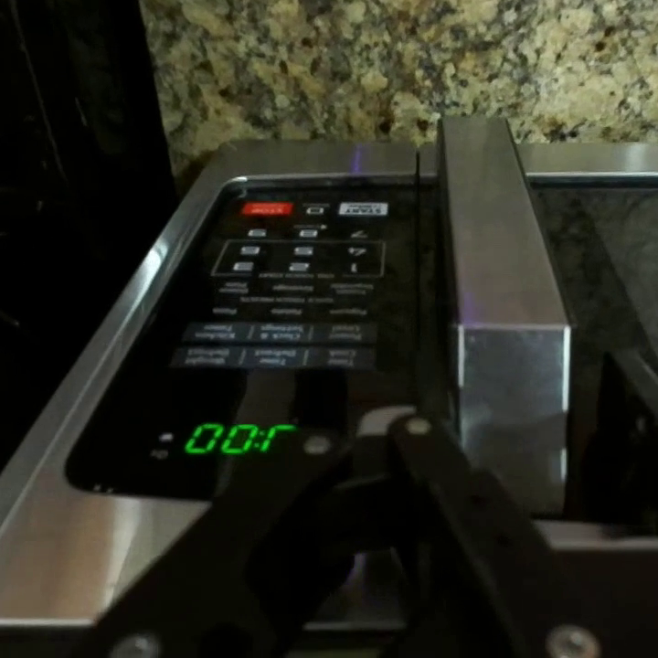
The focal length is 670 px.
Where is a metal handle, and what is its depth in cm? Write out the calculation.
Position in the image: (513, 332)
Endpoints: (455, 318), (565, 310)
Size in the image = √((565 - 455)² + (318 - 310)²) = 110 px
Physical size ≈ 2.5 cm
Distance from the camera = focal length · physical size / size in the image = 670 · 2.5 / 110 = 15.2 cm
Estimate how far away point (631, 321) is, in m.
0.22
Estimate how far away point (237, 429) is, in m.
0.17
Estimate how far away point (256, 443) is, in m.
0.17
